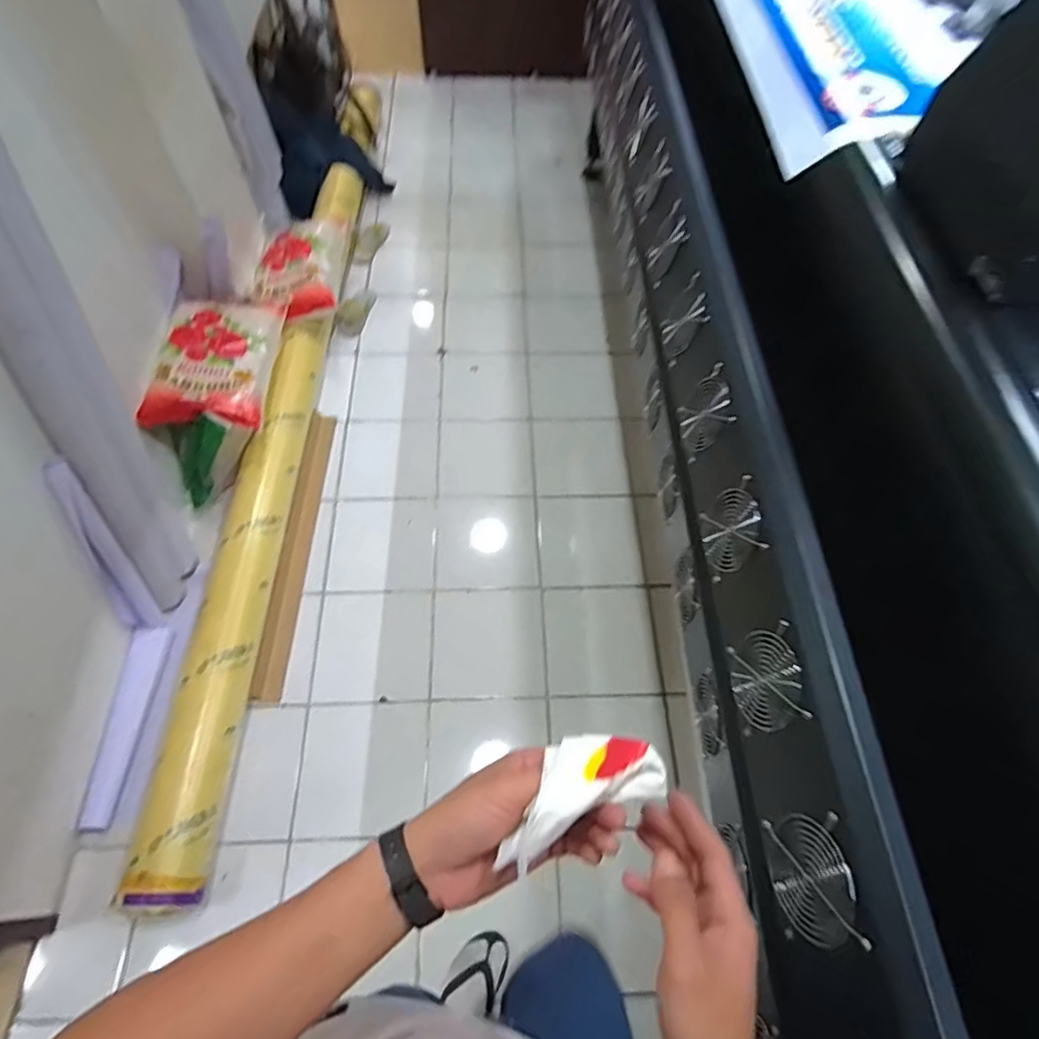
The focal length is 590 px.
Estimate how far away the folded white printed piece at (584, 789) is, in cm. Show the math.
Opposite edges: (493, 866), (667, 772)
Real size ≈ 12.3 cm
Size in pixels = √((667 − 493)² + (866 − 772)²) = 198 px
Distance from the camera = focal length × real size / size in pixels = 590 × 12.3 / 198 = 36.7 cm
